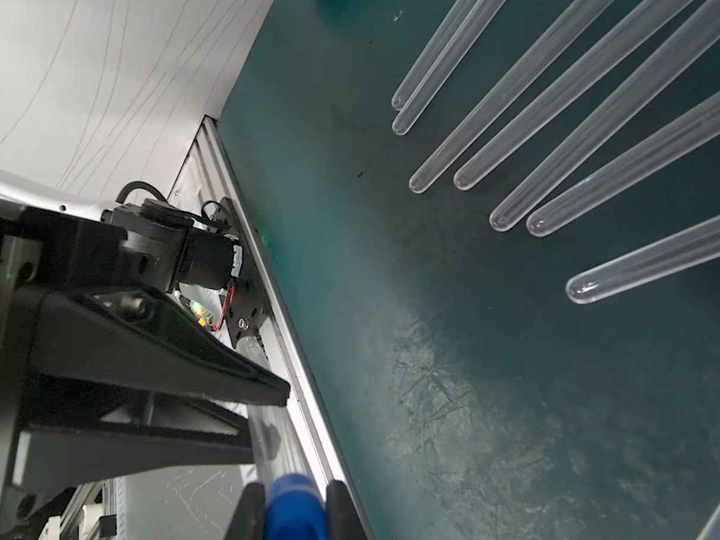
Question: Is it the case that the surface at (x=325, y=355) lies farther from the camera than the surface at (x=2, y=210)? Reply YES or NO.
Answer: YES

Question: Is it the case that the surface at (x=520, y=18) lies farther from the camera than the surface at (x=698, y=78)? Reply YES or NO.
Answer: YES

Question: Is it the case that the surface at (x=374, y=153) lies farther from the camera than the surface at (x=101, y=263)? Reply YES or NO.
Answer: YES

Question: How far off is the surface at (x=207, y=357) from whoever took this picture? Reply in plain English.
Answer: It's 4.8 in away.

Question: I need the actual distance from the surface at (x=698, y=78) to the surface at (x=101, y=263), not the on-screen one. Reply in plain English.
Answer: It's about 10.7 in.

Question: Find the distance between the surface at (x=2, y=210) and the surface at (x=374, y=153). Reply in plain English.
Answer: approx 11.2 in

Question: Quick check: how far is the surface at (x=325, y=355) from the surface at (x=207, y=357)? Reply in plain English.
Answer: The distance is about 8.8 in.

